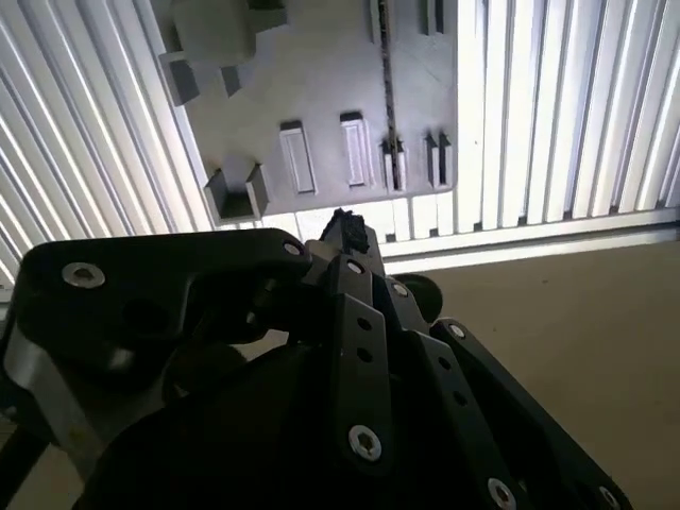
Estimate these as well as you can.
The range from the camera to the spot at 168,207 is 38 cm.
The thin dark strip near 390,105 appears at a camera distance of 32 cm.
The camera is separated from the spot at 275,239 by 11 cm.
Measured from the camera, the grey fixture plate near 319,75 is 31 cm away.
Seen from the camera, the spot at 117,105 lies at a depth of 33 cm.
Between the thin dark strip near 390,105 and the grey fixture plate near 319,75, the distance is 6 cm.
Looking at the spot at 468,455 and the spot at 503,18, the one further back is the spot at 503,18.
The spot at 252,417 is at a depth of 7 cm.
